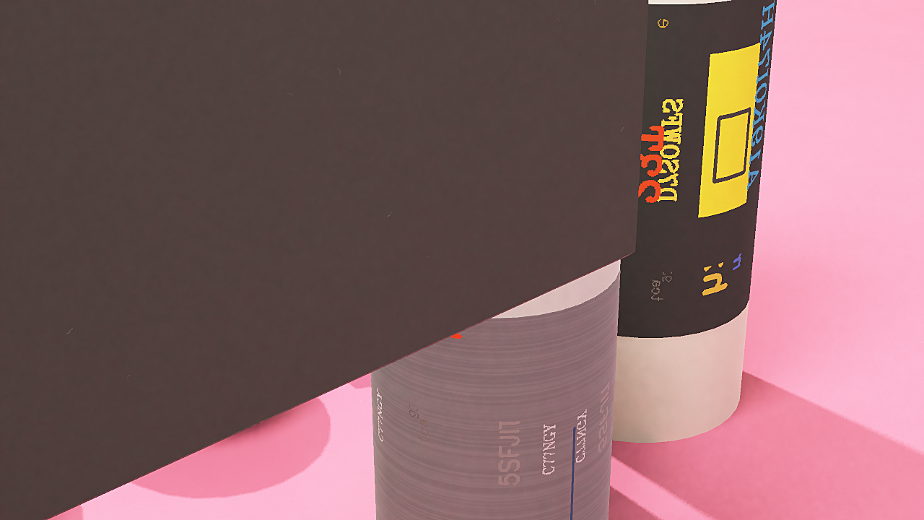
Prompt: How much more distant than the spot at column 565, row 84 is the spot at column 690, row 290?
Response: 20.1 cm

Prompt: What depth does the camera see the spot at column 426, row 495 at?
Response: 32.9 cm

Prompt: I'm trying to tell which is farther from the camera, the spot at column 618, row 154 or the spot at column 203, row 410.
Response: The spot at column 618, row 154

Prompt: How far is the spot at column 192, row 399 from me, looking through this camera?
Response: 20.9 cm

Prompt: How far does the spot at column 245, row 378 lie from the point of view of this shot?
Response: 21.5 cm

